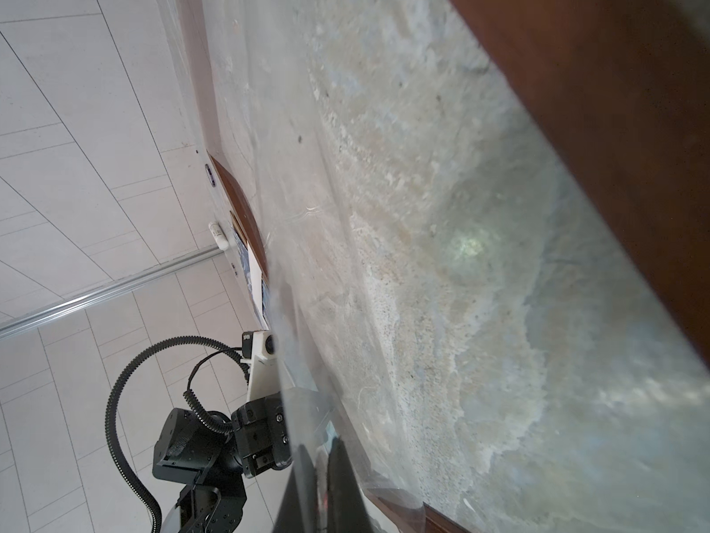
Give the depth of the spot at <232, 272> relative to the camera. Approximately 0.969 metres.
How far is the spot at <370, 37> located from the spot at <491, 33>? Approximately 0.047 metres.
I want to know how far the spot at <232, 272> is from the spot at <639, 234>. Approximately 1.020 metres.
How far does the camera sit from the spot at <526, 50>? Approximately 0.069 metres.
